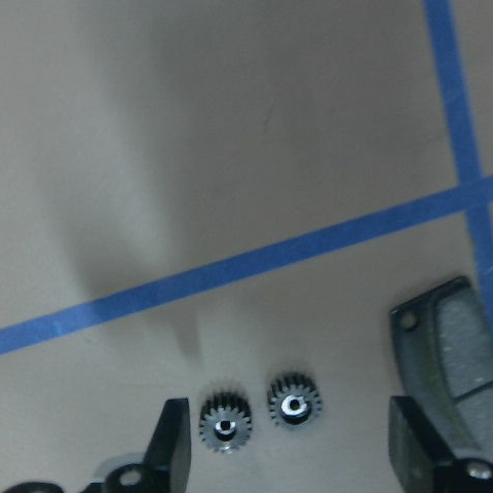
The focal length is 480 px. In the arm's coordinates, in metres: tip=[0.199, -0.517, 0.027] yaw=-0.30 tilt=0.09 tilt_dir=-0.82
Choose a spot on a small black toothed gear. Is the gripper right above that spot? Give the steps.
Small black toothed gear: pixel (293, 395)
Where the gripper would land: (274, 372)
Error right in the image ≈ 0.007 m
Error up in the image ≈ -0.010 m
Image right, in the arm's axes = (cos(yaw), sin(yaw)) = (cos(-0.30), sin(-0.30)) = (0.955, -0.296)
Image up, in the arm's axes = (-sin(yaw), cos(yaw)) = (0.296, 0.955)
Move = error right × image right + error up × image up = 0.007 × (0.955, -0.296) + (-0.010) × (0.296, 0.955) = (0.004, -0.012) m
Target = tip + move = (0.199, -0.517) + (0.004, -0.012) = (0.203, -0.529) m
Length of the move = √(0.004² + (-0.012)²) = 0.013 m
Lined up (within 0.02 m)? 0.013 < 0.02, so yes
